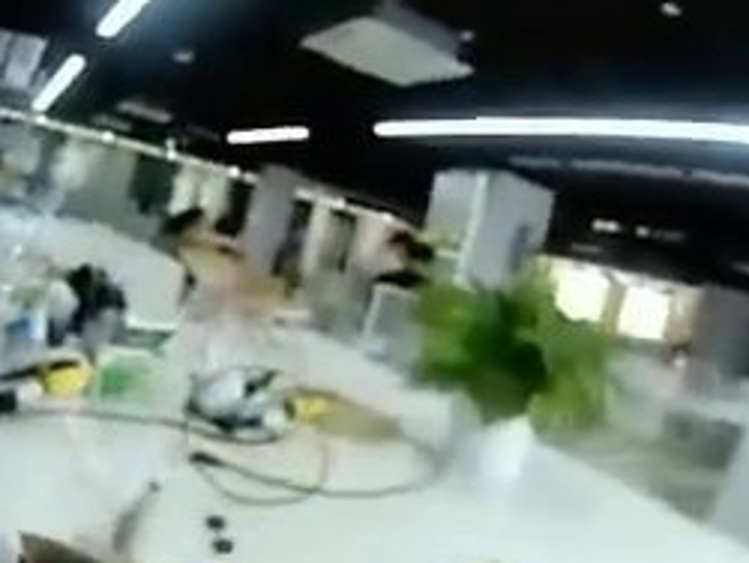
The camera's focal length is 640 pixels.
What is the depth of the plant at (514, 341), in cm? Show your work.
True size: about 20.4 cm
Edges: (511, 416), (517, 281)
Size in the image = sqrt((517 - 511)^2 + (416 - 281)^2) = 135 px
Distance from the camera = focal length * true size / size in the image = 640 * 20.4 / 135 = 96.7 cm
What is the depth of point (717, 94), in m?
3.471
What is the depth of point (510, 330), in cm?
89.4
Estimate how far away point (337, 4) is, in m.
4.057
